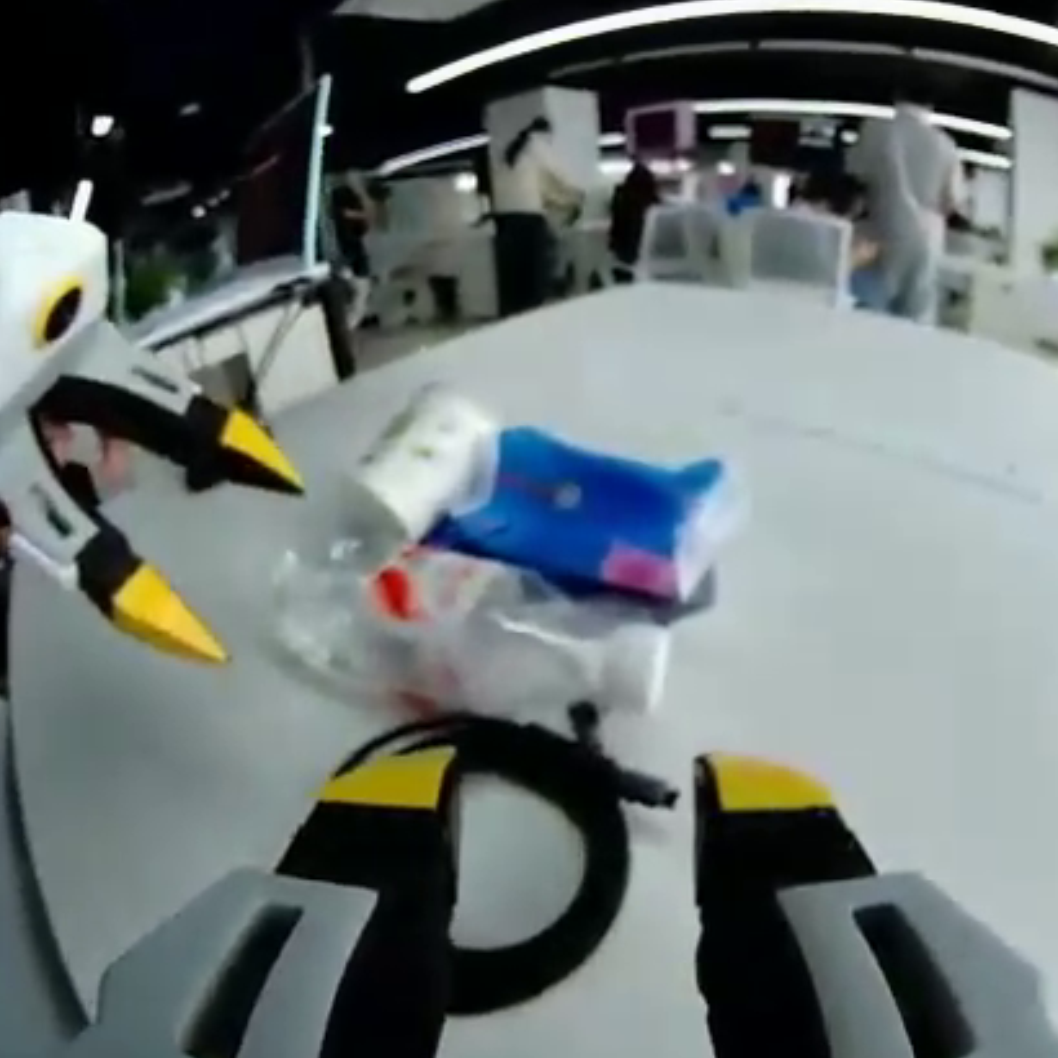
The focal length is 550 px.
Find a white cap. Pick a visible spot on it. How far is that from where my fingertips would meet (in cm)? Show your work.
Where the fingertips would meet: at (612, 739), depth ≈ 12.8 cm
White cap: at (636, 648), depth ≈ 18.4 cm
Ahead = object depth - fingertip depth = 18.4 - 12.8 = 5.6 cm
Right of the fingertips ≈ 1.2 cm
Down from the fingertips ≈ -1.0 cm
Total distance = sqrt(ahead^2 + right^2 + down^2) = sqrt(5.6^2 + 1.2^2 + (-1.0)^2) = 5.8 cm
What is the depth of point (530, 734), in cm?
18.5
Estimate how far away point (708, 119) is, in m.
4.141
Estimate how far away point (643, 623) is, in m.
0.239
